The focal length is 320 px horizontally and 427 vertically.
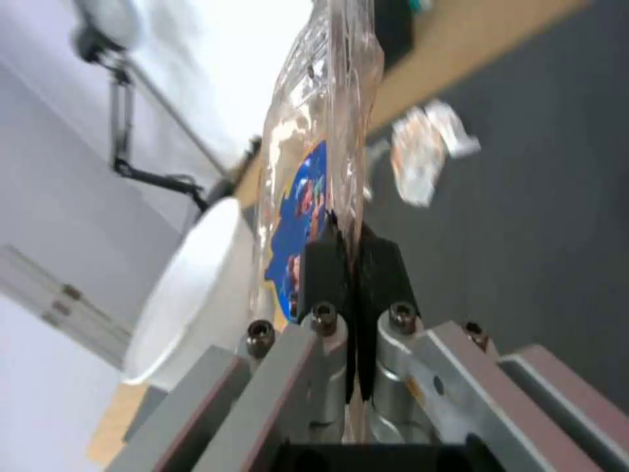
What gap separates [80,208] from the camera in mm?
1042

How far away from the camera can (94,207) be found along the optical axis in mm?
1073

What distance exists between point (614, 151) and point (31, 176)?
1321 mm

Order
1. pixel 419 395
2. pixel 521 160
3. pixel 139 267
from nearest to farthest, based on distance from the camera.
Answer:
pixel 419 395
pixel 521 160
pixel 139 267

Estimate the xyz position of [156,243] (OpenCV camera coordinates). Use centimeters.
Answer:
(-60.7, 2.0, 120.9)

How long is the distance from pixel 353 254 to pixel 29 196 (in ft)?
3.959

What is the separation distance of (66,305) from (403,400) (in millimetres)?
1134

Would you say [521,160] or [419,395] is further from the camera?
[521,160]

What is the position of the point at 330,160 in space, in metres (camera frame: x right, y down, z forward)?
(0.006, -0.025, 0.141)

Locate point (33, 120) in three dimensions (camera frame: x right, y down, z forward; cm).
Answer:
(-90.4, -27.7, 100.6)

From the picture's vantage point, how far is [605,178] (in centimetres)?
24.0

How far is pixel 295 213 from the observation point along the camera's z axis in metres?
0.162

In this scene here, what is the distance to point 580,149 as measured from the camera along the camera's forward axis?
0.264m

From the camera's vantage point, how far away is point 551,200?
0.850ft

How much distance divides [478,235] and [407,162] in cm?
10.9

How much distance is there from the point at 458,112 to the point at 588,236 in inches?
7.87

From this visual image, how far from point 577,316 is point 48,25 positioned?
1.207 meters

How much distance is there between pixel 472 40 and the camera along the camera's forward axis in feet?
1.474

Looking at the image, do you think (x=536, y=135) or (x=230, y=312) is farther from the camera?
(x=230, y=312)

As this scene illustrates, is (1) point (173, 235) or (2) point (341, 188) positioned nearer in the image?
(2) point (341, 188)

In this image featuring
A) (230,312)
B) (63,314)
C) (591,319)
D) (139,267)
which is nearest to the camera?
(591,319)

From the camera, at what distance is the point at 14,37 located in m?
0.918

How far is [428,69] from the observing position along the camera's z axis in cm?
48.9
